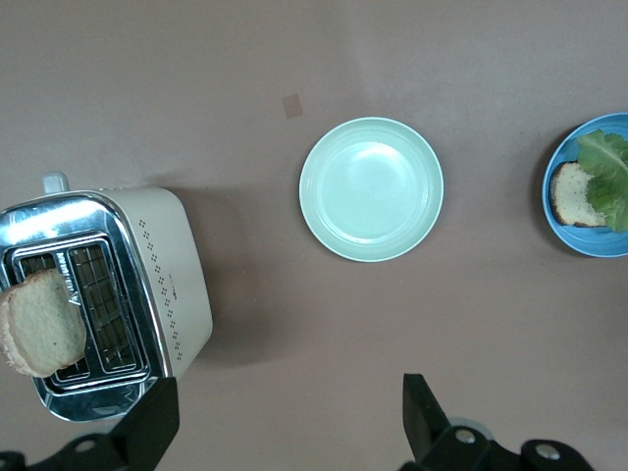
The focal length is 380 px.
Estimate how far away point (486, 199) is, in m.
0.548
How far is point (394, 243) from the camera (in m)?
0.546
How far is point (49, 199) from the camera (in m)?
0.376
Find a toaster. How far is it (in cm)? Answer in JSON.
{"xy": [121, 245], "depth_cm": 38.1}
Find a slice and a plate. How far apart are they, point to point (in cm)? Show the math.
Slice: at (42, 326), depth ~ 37.9 cm
Plate: at (371, 176), depth ~ 53.8 cm
Difference across the image ~ 39.5 cm
Depth difference = 53.8 - 37.9 = 15.9 cm
Distance = sqrt(difference across the image**2 + depth difference**2) = sqrt(39.5**2 + 15.9**2) = 42.6 cm
